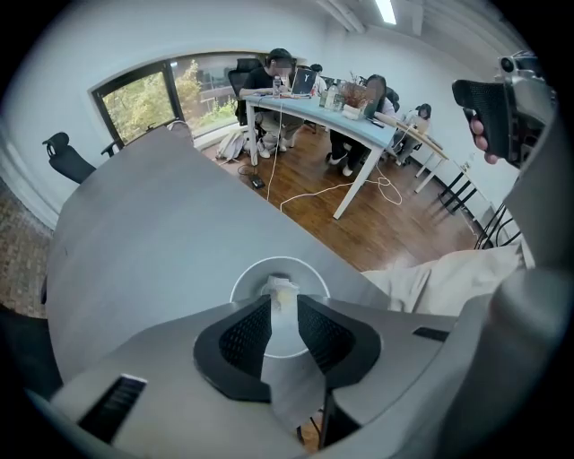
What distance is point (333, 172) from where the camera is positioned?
5.304 feet

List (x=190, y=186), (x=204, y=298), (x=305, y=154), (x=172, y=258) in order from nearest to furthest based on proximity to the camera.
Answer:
(x=204, y=298)
(x=172, y=258)
(x=190, y=186)
(x=305, y=154)

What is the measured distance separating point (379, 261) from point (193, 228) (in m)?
1.345

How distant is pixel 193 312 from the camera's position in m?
0.143

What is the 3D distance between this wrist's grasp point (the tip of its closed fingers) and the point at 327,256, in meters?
0.110

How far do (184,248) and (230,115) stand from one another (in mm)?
2679

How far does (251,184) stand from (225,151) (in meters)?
0.646

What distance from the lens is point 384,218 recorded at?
4.300ft

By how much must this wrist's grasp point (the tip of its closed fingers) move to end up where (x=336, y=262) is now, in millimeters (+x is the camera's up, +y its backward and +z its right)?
(-1, -89, 72)

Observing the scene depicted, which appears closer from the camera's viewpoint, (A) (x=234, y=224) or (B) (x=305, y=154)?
(A) (x=234, y=224)

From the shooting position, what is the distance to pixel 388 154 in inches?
87.27

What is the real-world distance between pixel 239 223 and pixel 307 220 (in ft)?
3.283

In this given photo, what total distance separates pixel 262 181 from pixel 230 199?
117.9 cm

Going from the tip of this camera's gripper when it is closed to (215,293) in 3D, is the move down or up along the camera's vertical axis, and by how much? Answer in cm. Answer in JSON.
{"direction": "down", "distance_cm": 3.7}

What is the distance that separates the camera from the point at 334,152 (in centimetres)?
156.8

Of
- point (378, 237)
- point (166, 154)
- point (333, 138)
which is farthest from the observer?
point (333, 138)

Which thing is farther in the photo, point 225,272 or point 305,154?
point 305,154

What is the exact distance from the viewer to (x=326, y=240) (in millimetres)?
1097

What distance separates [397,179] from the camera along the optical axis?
5.926 ft

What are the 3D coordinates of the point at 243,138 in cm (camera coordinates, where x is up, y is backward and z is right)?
(118.3, -157.3, -55.0)

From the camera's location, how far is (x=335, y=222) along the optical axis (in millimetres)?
1205

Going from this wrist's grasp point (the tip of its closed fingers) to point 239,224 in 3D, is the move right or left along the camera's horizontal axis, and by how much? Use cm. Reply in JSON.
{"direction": "left", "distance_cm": 8.4}

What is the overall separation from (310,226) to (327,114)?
0.845 meters

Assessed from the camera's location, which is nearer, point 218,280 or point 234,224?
point 218,280

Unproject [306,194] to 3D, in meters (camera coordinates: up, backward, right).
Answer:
(0.328, -1.344, 0.217)

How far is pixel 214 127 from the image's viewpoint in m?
1.744

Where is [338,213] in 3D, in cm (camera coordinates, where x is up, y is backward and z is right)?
(12.0, -116.0, 48.0)
